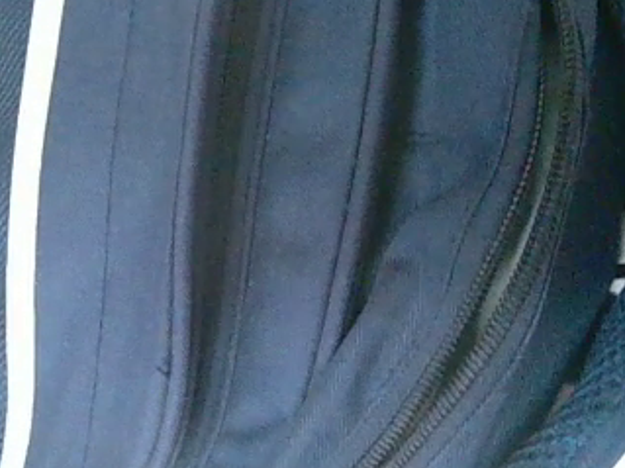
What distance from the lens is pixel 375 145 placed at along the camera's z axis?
17.4 centimetres

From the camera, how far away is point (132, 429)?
0.19m

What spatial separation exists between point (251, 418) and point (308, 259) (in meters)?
0.04

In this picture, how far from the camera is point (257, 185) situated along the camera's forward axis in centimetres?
18.3

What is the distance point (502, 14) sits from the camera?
168 mm

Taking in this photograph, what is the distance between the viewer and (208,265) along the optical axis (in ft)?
0.60

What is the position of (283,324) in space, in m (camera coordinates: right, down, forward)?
(-0.007, 0.021, 0.182)

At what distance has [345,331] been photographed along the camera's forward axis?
17.9cm

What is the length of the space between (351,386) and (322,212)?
40mm

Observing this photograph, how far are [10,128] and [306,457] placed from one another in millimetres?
121

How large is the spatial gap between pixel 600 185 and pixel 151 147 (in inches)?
4.20

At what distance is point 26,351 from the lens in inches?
7.99

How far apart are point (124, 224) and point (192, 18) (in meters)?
0.05

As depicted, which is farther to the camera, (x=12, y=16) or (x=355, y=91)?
(x=12, y=16)

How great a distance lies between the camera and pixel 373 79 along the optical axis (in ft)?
0.57

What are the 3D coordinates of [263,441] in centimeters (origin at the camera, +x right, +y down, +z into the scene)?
(-1.2, 5.1, 18.8)

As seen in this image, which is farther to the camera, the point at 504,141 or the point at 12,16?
the point at 12,16

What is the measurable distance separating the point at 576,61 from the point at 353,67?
4.7cm

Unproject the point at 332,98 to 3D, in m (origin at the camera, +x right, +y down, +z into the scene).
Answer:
(0.004, -0.030, 0.177)

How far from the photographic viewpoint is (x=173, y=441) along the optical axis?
184mm
